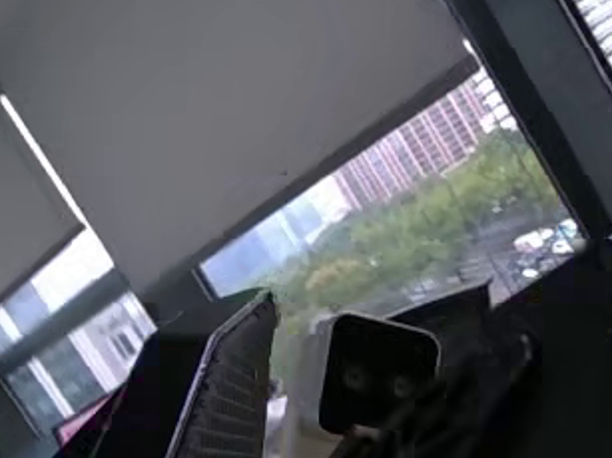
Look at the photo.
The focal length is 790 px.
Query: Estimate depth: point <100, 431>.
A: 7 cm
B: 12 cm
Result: A: 7 cm
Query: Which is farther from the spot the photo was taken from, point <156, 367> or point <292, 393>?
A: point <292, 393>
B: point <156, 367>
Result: A: point <292, 393>
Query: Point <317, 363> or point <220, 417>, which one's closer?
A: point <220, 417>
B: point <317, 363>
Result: A: point <220, 417>
